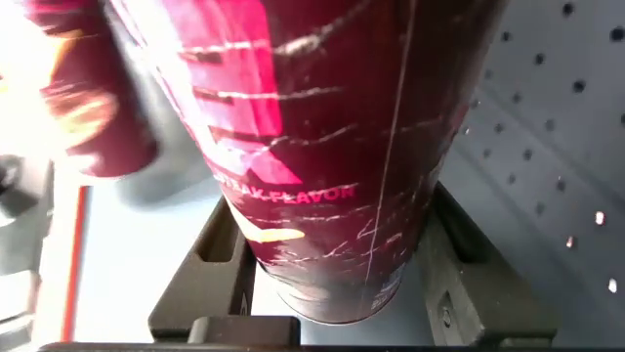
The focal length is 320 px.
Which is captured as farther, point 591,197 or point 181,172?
point 181,172

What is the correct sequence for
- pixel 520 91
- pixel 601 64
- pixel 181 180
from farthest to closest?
pixel 181 180, pixel 520 91, pixel 601 64

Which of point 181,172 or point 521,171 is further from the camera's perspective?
point 181,172

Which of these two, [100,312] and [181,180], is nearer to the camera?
[100,312]

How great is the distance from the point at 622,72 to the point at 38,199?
0.595m

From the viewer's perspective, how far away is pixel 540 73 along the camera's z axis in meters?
0.172

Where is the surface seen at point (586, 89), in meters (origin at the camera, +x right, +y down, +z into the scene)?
(0.133, -0.041, 0.152)

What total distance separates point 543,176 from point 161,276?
0.246 metres

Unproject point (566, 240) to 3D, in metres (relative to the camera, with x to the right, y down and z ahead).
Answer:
(0.149, 0.038, 0.183)

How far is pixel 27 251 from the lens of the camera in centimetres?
38.9

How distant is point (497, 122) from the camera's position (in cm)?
20.8

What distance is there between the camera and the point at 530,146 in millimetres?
190

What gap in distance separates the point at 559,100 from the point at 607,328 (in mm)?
126

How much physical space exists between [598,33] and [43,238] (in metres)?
0.560

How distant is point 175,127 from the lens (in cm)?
29.4

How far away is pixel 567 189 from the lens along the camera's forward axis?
6.87 inches

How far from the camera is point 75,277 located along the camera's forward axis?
214 millimetres

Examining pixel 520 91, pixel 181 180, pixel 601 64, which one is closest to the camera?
pixel 601 64

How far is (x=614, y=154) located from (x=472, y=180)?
0.086 m

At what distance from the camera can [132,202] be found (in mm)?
248

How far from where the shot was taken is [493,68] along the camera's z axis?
19.8cm

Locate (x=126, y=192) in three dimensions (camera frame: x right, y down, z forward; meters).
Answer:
(-0.148, 0.014, 0.255)
